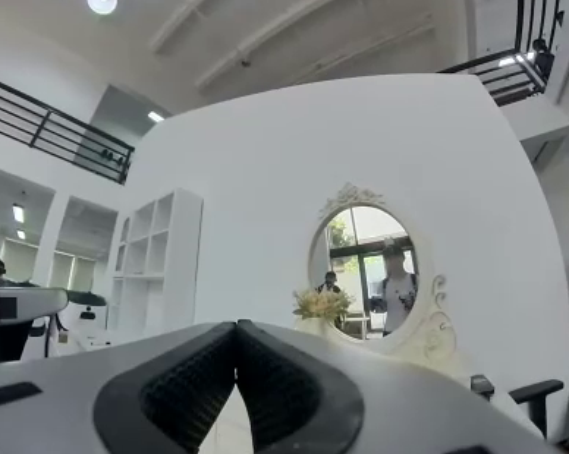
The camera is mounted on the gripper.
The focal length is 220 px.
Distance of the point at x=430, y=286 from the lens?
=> 0.77 m
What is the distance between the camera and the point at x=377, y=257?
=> 0.94 m
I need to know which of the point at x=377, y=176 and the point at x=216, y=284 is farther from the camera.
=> The point at x=216, y=284
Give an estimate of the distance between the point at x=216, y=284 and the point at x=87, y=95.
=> 4.51 m
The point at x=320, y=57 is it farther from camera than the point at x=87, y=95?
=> Yes
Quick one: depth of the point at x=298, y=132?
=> 1.33 m
